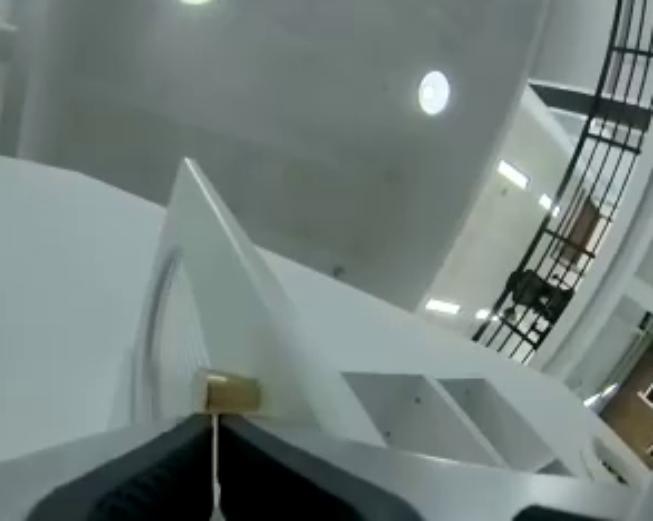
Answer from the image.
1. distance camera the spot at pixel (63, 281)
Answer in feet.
2.7 ft
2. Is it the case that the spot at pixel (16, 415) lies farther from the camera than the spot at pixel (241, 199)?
no
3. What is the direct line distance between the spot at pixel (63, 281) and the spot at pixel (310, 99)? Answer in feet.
13.7 ft
